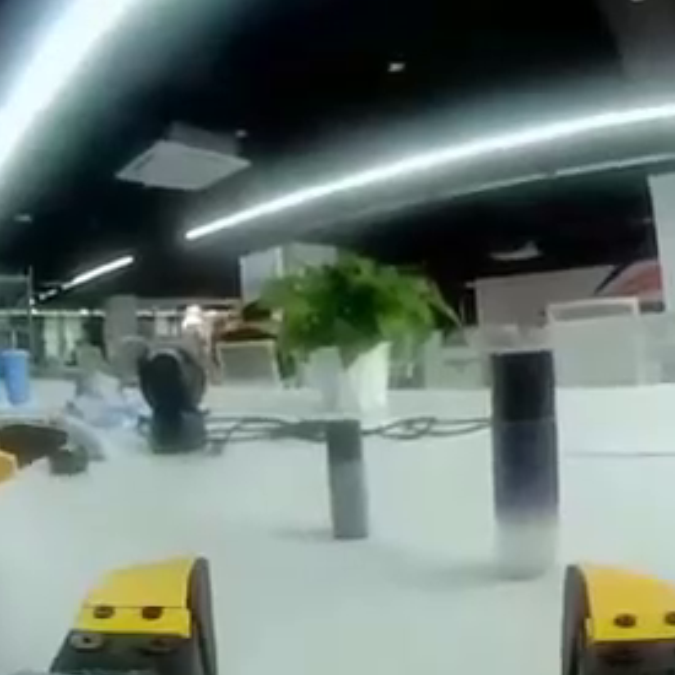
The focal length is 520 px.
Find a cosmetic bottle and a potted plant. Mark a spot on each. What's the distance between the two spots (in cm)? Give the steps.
Cosmetic bottle: at (524, 455), depth ≈ 25.9 cm
Potted plant: at (352, 322), depth ≈ 97.9 cm
Offset in the image plane ≈ 17.7 cm
Depth offset = 97.9 − 25.9 = 72.0 cm
Straight-line distance = √(offset in the image plane² + depth offset²) = √(17.7² + 72.0²) = 74.1 cm
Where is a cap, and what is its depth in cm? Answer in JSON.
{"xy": [347, 479], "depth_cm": 33.4}
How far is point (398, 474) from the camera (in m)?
0.513
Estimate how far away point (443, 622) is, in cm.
21.3
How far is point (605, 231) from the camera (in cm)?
516.2
